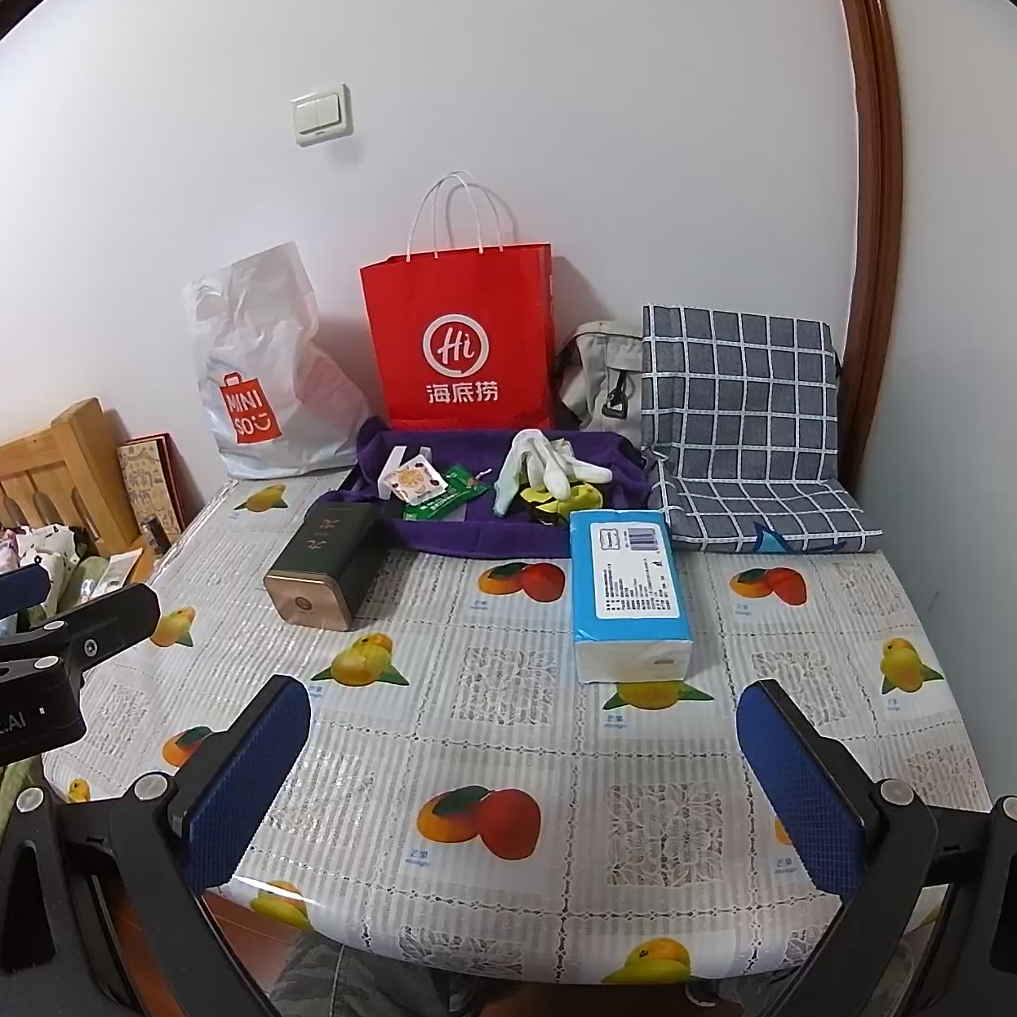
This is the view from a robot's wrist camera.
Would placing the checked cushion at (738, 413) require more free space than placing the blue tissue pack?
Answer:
Yes
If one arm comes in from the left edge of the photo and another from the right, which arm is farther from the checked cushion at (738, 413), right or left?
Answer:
Left
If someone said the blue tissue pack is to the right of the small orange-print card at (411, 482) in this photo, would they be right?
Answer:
Yes
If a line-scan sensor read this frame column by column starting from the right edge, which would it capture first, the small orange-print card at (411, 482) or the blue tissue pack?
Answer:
The blue tissue pack
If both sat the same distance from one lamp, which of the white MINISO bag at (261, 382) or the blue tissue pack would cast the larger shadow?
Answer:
The white MINISO bag
